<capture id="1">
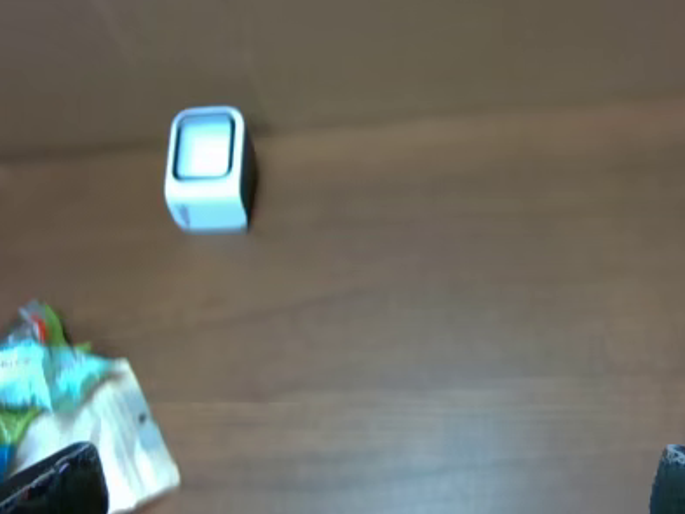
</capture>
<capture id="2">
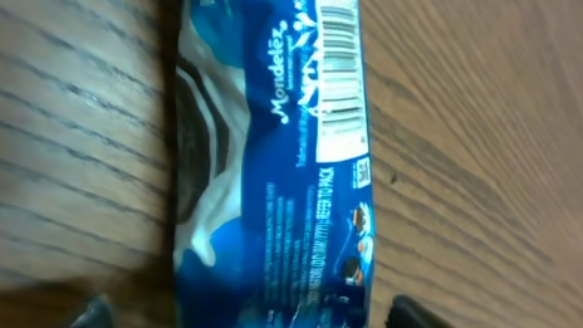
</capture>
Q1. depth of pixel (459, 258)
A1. around 212 mm

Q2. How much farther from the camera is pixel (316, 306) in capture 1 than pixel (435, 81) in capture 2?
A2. 419 mm

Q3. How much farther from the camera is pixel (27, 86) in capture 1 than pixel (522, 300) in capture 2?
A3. 458 mm

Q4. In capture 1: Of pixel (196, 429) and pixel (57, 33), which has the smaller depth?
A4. pixel (196, 429)

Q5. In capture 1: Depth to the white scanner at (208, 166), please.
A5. around 651 mm

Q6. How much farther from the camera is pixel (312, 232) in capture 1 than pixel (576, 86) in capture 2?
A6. 377 mm

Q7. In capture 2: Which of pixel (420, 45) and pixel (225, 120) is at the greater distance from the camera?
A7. pixel (420, 45)

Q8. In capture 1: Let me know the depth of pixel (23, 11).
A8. around 646 mm

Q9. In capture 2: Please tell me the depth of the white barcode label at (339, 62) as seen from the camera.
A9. around 89 mm

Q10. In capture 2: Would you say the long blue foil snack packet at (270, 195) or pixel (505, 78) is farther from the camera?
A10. pixel (505, 78)

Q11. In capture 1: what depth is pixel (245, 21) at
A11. around 644 mm

